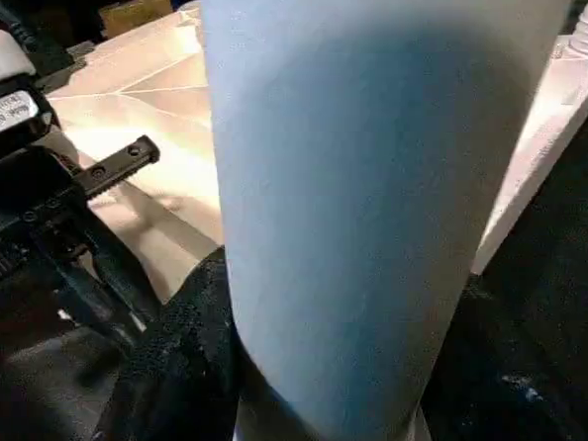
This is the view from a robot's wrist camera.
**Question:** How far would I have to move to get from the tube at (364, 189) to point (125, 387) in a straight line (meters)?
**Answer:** 0.045 m

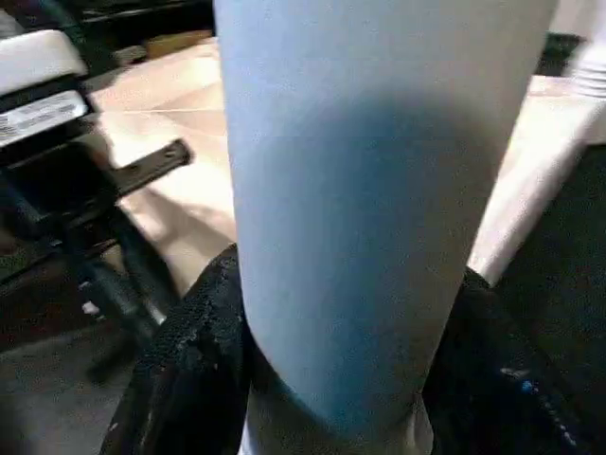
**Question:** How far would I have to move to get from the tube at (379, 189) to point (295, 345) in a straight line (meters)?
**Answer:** 0.034 m

